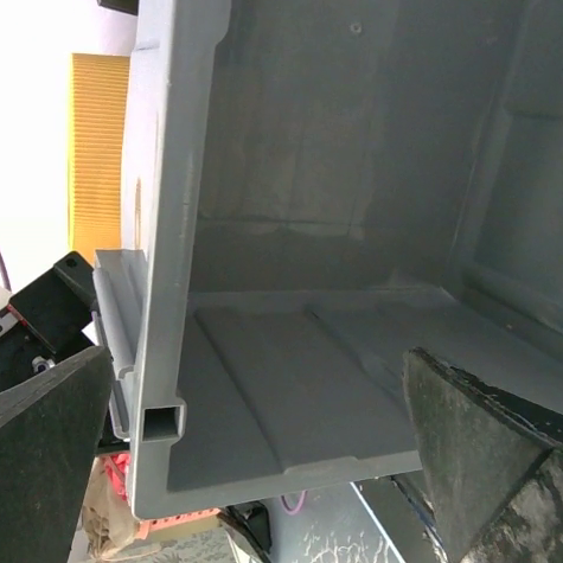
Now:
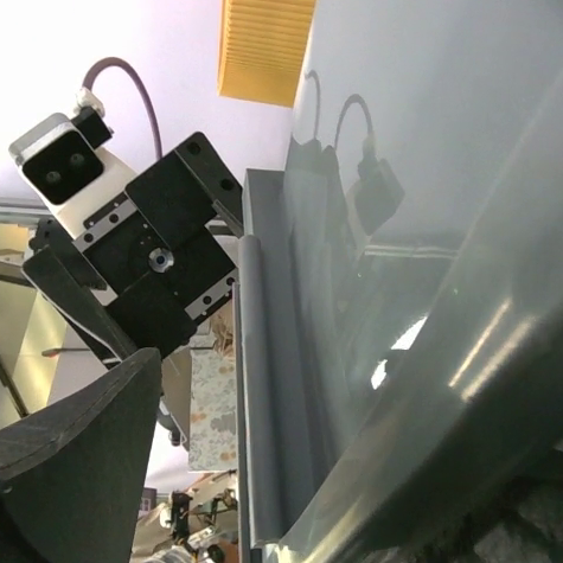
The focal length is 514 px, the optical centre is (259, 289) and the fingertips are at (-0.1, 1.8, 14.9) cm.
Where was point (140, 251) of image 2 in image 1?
[23, 359]
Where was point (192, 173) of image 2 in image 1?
[71, 282]
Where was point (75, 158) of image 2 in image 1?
out of view
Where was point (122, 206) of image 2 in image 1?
[5, 319]
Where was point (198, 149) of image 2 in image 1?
[75, 264]
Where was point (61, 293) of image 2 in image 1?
out of view
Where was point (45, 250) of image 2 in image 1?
out of view
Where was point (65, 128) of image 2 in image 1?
out of view
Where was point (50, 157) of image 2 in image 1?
out of view
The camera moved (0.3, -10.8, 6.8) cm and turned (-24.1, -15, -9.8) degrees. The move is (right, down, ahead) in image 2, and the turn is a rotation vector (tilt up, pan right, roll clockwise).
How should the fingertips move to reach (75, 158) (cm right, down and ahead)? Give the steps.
Same point in image 1: out of view, so can't triangulate
Depth ≈ 31.5 cm
Right of the camera = (x - centre x) · depth / focal length = (75 - 259) · 31.5 / 514 = -11.3 cm
Down from the camera = (y - centre y) · depth / focal length = (158 - 289) · 31.5 / 514 = -8.0 cm
From the fingertips = (right, down, depth) - fingertips = (-11.3, -8.0, 31.5) - (-0.1, 1.8, 14.9) = (-11.2, -9.8, 16.6) cm
Between the fingers? no
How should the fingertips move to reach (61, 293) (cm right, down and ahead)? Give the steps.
Same point in image 1: out of view, so can't triangulate
Depth ≈ 29.7 cm
Right of the camera = (x - centre x) · depth / focal length = (61 - 259) · 29.7 / 514 = -11.4 cm
Down from the camera = (y - centre y) · depth / focal length = (293 - 289) · 29.7 / 514 = 0.2 cm
From the fingertips = (right, down, depth) - fingertips = (-11.4, 0.2, 29.7) - (-0.1, 1.8, 14.9) = (-11.3, -1.6, 14.8) cm
Between the fingers? no
